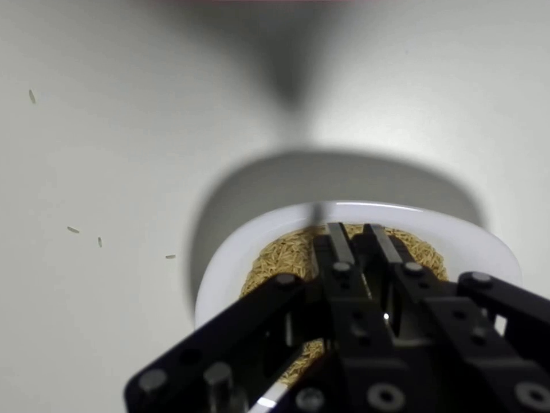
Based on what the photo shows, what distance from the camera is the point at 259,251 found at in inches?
10.00

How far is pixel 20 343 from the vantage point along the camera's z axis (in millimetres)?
336

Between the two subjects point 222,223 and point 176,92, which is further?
point 222,223

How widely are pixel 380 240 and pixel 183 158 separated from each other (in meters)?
0.142

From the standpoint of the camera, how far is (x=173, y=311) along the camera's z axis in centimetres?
31.4

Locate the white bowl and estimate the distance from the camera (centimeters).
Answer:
[222, 280], 25.9 centimeters

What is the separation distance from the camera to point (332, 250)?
0.467ft

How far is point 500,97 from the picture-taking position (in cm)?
22.1

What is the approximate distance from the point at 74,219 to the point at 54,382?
0.192m

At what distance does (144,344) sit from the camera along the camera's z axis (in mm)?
335

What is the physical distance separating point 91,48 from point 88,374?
11.26 inches

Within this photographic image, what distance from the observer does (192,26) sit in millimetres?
205

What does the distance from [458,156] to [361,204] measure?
7.6cm

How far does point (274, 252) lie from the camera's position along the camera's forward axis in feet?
0.835

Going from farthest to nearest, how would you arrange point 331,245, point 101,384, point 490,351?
1. point 101,384
2. point 331,245
3. point 490,351

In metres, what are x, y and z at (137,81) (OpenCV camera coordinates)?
(-0.077, -0.070, 0.220)

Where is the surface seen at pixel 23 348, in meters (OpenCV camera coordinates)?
(-0.216, 0.122, 0.340)
